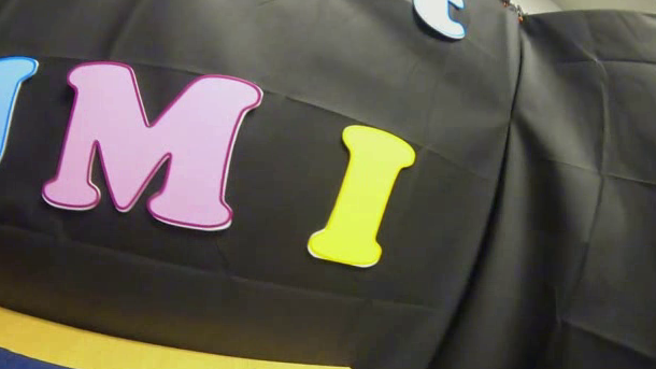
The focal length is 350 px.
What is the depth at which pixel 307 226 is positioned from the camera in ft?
2.195

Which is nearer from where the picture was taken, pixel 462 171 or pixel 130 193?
pixel 130 193

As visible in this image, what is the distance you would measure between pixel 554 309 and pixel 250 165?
0.829m

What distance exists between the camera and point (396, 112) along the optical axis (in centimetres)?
72.9

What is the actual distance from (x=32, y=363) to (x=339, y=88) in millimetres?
817

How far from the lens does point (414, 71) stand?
2.454 feet

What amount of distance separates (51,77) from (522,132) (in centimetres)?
113.3

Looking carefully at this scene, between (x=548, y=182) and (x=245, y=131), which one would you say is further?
(x=548, y=182)

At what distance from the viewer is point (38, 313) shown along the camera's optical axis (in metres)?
0.491

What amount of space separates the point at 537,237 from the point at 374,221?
1.564 feet

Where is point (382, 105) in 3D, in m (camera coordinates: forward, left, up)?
(0.715, -0.115, 0.192)

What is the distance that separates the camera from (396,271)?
75.8 cm

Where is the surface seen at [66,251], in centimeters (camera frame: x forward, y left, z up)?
(51.1, 49.8, -11.4)

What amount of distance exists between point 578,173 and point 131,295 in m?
1.110

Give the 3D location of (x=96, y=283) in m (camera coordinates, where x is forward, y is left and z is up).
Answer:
(0.535, 0.451, -0.194)

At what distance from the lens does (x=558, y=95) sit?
0.840 metres

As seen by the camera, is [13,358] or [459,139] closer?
[13,358]

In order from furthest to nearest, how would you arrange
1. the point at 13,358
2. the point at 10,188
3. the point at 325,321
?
1. the point at 325,321
2. the point at 10,188
3. the point at 13,358

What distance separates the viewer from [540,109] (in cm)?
85.9

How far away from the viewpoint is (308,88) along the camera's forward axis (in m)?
0.653

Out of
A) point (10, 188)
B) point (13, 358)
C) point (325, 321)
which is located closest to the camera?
point (13, 358)

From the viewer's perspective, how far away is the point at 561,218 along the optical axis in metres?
0.754

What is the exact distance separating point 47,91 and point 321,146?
55.9cm
